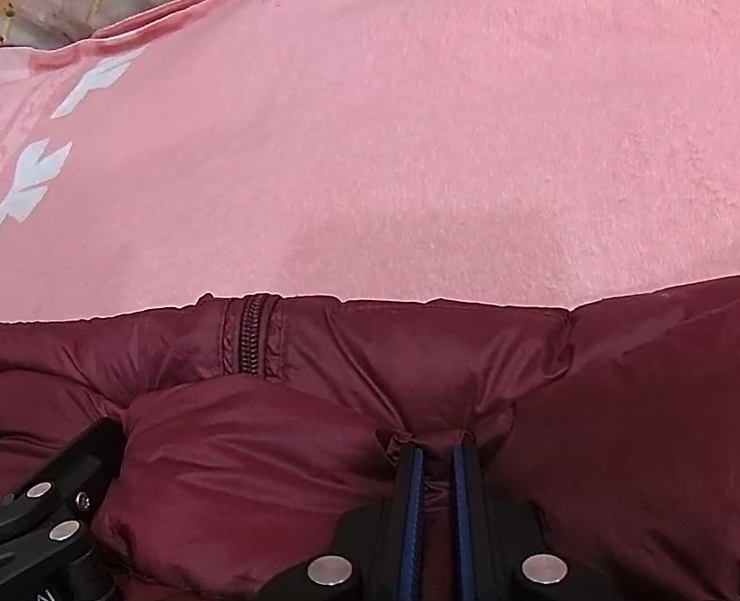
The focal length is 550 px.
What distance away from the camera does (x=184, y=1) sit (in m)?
0.472

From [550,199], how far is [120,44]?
0.507 meters

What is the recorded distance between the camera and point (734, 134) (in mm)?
164

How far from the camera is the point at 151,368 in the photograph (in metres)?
0.154

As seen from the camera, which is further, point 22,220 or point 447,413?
point 22,220

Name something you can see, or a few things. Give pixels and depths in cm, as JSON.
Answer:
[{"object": "pink towel blanket", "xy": [444, 104], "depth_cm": 23.0}]

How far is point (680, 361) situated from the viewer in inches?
3.78

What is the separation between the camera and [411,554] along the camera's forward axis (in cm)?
8.0

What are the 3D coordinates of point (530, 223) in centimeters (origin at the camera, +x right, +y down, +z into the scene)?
(5.2, -2.5, 17.4)

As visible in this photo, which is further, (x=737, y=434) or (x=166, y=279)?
(x=166, y=279)

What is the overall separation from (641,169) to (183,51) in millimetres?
363

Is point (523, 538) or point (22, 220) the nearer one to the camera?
point (523, 538)

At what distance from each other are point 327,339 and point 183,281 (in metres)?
0.113

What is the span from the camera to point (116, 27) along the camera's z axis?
0.498m

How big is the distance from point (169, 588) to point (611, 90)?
0.742ft

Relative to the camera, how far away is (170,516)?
10.8cm

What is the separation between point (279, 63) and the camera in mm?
310

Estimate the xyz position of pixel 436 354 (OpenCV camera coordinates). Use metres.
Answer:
(0.015, 0.013, 0.128)
